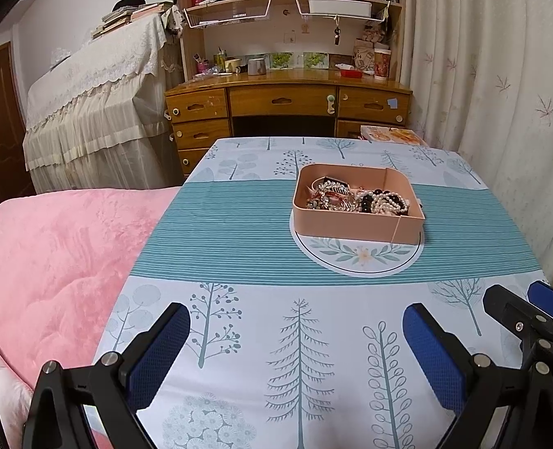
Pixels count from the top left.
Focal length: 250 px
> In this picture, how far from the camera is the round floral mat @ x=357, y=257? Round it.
~0.31 metres
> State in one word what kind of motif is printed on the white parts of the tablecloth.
Plants
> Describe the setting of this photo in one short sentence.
It is an indoor room that looks like part of a home.
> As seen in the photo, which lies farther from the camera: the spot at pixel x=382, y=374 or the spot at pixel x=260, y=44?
the spot at pixel x=260, y=44
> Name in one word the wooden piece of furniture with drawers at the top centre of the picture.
Desk
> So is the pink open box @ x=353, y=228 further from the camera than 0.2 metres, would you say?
yep
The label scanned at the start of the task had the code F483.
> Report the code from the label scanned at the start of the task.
The code on the label was F483.
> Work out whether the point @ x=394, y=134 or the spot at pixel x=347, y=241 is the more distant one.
the point @ x=394, y=134
